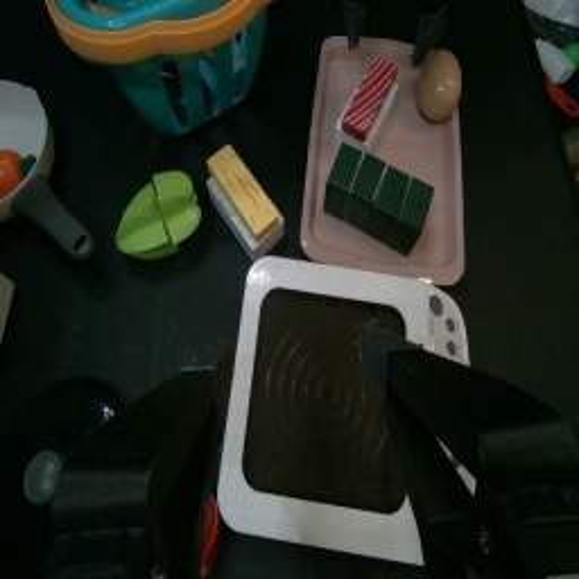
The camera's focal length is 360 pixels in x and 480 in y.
greater camera distance (the bowl at pixel column 19, row 148, the white scale at pixel column 335, row 396) ... The bowl
the yellow block at pixel column 243, row 197 measured width ... 41 mm
range to the yellow block at pixel column 243, row 197 ... 313 mm
